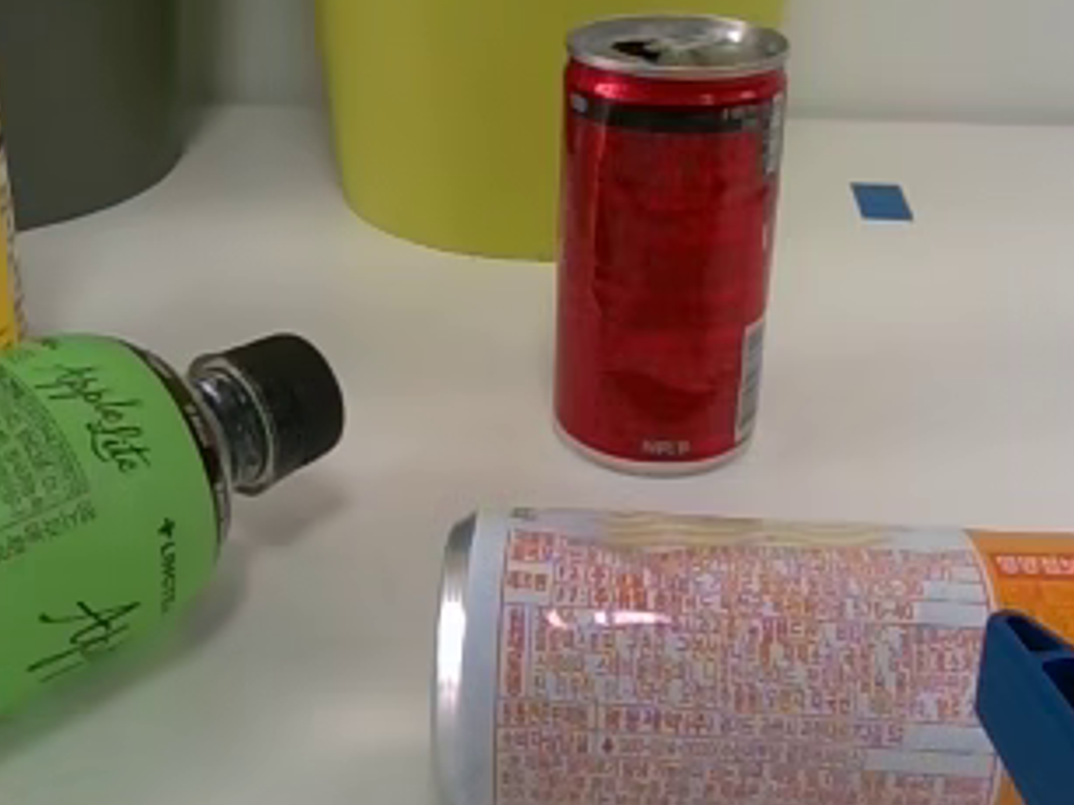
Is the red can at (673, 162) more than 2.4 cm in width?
yep
